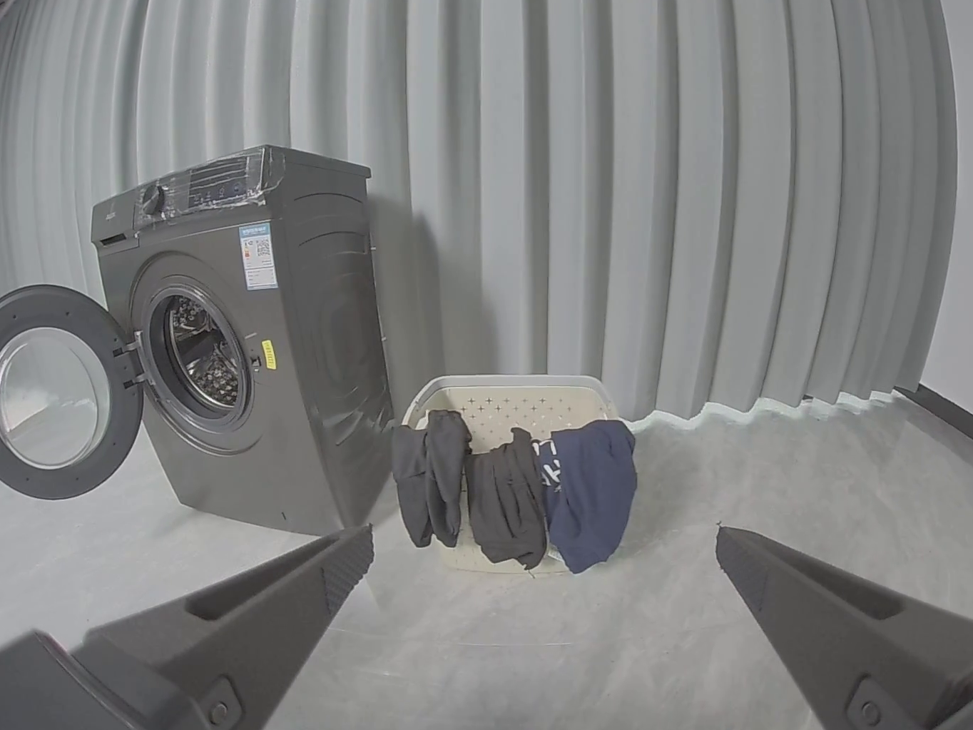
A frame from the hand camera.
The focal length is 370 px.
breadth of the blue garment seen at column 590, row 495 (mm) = 146
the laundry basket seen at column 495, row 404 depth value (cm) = 83.6
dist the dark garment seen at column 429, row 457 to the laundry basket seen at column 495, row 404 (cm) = 29.5
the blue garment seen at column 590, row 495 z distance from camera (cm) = 56.6
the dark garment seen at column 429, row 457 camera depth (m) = 0.554
